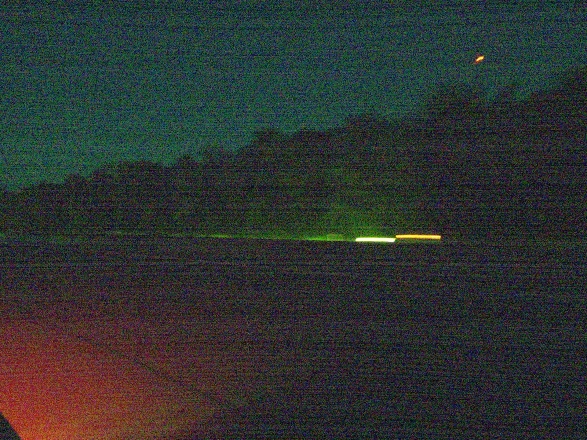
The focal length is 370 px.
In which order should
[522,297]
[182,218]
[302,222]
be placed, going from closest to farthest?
[522,297], [302,222], [182,218]

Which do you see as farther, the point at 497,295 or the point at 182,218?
the point at 182,218

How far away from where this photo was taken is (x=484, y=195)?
1184 inches

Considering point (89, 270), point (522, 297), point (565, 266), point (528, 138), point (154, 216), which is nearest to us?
point (522, 297)

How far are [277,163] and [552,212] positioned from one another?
26425 millimetres

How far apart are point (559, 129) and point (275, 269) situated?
25363 mm

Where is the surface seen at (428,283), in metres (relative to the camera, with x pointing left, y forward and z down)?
(-3.03, 8.50, 1.39)

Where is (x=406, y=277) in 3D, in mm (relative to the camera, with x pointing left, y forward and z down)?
(-2834, 9473, 1422)

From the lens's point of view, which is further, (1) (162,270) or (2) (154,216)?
(2) (154,216)

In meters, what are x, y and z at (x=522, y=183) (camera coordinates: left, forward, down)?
(-17.26, 28.92, -2.69)

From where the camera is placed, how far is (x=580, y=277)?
28.2ft

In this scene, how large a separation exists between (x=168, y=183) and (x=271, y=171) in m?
21.7

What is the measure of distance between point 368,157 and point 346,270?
26932mm

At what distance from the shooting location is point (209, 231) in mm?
49468

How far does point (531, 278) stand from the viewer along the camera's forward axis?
360 inches

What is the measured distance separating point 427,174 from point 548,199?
8.61 meters

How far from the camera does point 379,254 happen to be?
1158cm

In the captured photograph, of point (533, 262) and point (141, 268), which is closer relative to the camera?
point (533, 262)

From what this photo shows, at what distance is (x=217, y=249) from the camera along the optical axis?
16.1m

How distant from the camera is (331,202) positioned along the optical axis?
3629 cm

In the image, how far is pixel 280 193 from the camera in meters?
41.4

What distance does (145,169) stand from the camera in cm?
7029

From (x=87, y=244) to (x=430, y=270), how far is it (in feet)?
73.0
